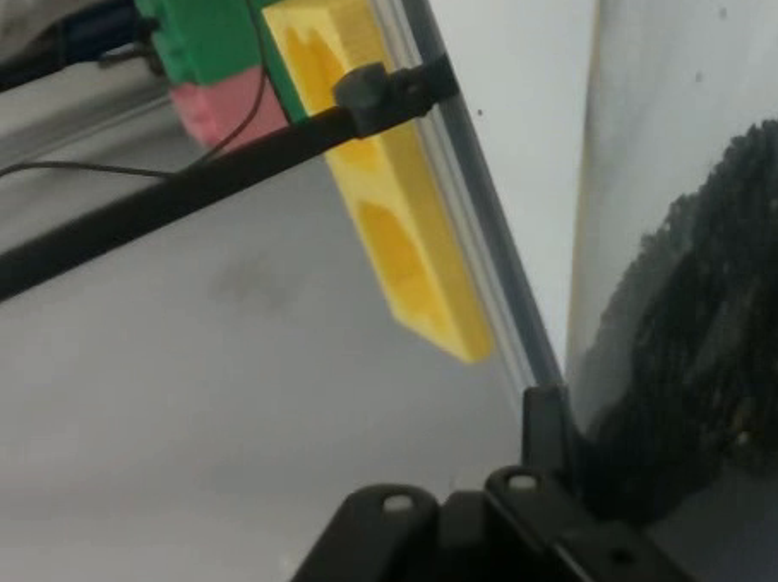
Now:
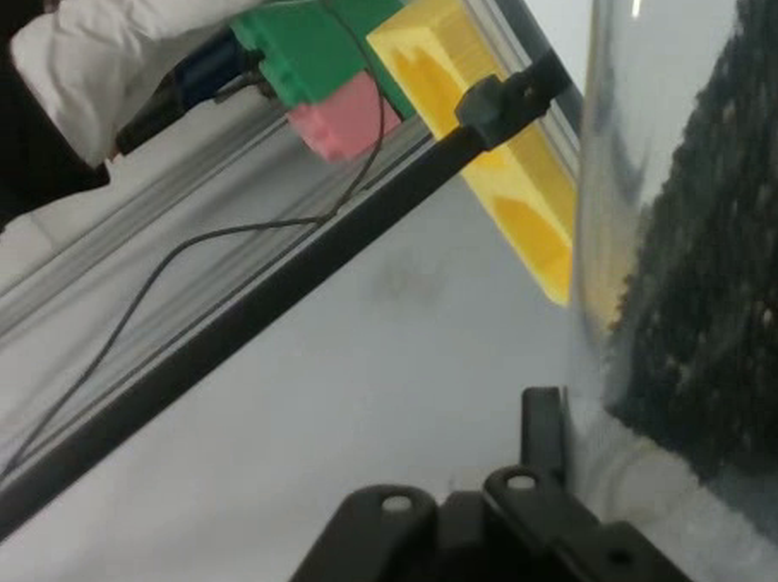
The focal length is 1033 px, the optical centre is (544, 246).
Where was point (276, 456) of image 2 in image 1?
[73, 434]
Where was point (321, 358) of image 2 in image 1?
[146, 343]
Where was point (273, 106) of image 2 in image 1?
[158, 83]
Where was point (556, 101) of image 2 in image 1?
[439, 106]
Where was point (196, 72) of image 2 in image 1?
[85, 29]
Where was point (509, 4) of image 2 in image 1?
[414, 5]
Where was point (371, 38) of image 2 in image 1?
[268, 13]
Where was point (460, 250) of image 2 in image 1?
[318, 262]
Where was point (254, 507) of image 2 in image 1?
[36, 483]
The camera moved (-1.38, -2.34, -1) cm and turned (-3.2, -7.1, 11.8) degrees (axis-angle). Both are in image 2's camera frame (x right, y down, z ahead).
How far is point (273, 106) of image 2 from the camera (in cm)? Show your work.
Match in image 1: (158, 83)
Lens distortion: small
Without the rotation = (158, 83) rotated by (3.2, 7.1, -11.8) degrees = (265, 99)
Shift in x = 265 - 273 = -8 px, too small to triangulate
Depth by eye ≈ 376.7 cm
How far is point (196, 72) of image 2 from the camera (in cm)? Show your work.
Match in image 1: (85, 29)
Lens distortion: small
Without the rotation = (85, 29) rotated by (3.2, 7.1, -11.8) degrees = (188, 63)
Shift in y = 63 - 72 = -9 px, too small to triangulate
Depth by eye ≈ 281.3 cm
